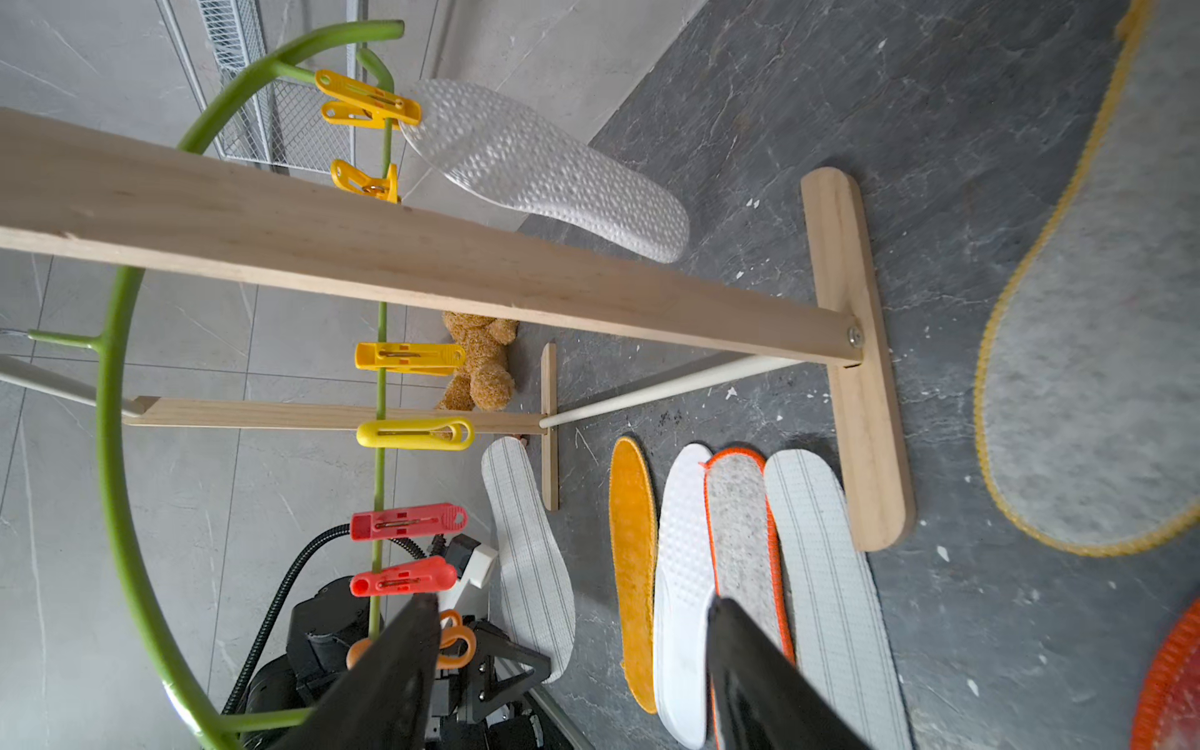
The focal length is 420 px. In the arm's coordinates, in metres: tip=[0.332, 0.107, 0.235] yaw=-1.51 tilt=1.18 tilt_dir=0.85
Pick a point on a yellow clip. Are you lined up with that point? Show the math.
Yellow clip: at (385, 433)
Where the gripper would land if lowered vertically: (981, 551)
Error right in the image ≈ -0.151 m
Error up in the image ≈ 0.050 m
Image right, in the arm's axes = (cos(yaw), sin(yaw)) = (cos(-1.51), sin(-1.51)) = (0.061, -0.998)
Image up, in the arm's axes = (-sin(yaw), cos(yaw)) = (0.998, 0.061)
Move = error right × image right + error up × image up = -0.151 × (0.061, -0.998) + 0.050 × (0.998, 0.061) = (0.041, 0.154) m
Goal = tip + move = (0.332, 0.107) + (0.041, 0.154) = (0.373, 0.261) m
Length of the move = √(0.041² + 0.154²) = 0.159 m
Lined up (within 0.02 m)? 0.159 ≥ 0.02, so no
